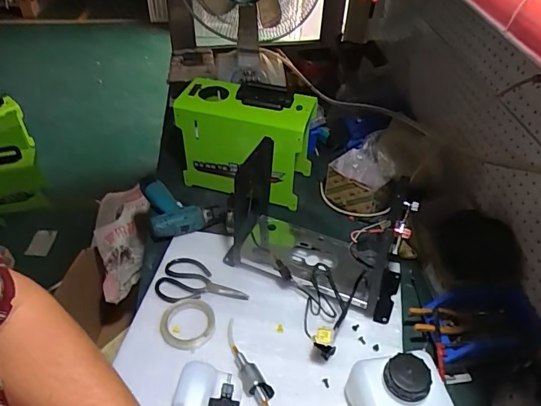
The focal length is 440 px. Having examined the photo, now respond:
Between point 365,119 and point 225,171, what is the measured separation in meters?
0.483

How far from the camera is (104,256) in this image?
4.410 feet

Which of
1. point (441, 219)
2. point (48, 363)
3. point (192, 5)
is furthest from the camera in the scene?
point (192, 5)

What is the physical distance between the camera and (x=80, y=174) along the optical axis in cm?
211.2

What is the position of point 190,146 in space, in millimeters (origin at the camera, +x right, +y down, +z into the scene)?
(-189, -133, 1031)

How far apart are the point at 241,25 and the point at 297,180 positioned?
0.500 meters

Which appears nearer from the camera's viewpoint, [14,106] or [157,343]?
[157,343]

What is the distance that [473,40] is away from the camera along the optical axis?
894 millimetres

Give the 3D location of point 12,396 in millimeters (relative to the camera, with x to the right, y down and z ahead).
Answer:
(-211, 159, 359)

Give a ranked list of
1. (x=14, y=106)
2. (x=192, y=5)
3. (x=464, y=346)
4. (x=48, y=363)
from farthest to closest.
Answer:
(x=14, y=106), (x=192, y=5), (x=464, y=346), (x=48, y=363)

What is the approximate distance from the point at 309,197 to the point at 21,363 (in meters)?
0.849

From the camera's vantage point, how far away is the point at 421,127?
3.310ft

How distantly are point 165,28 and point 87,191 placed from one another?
1242 millimetres

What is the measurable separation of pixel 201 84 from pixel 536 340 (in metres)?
0.841

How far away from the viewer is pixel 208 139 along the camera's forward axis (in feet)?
3.269

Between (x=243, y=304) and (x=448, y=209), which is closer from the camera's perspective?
(x=243, y=304)

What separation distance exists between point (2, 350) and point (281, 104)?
0.729 metres

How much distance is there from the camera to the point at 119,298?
1306 millimetres

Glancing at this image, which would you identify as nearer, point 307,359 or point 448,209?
point 307,359

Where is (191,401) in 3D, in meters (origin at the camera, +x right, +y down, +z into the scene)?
(-0.111, 0.277, 0.611)

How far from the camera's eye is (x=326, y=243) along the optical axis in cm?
94.8

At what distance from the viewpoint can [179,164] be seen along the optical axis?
1100 millimetres

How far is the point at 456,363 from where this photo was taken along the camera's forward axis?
2.521ft
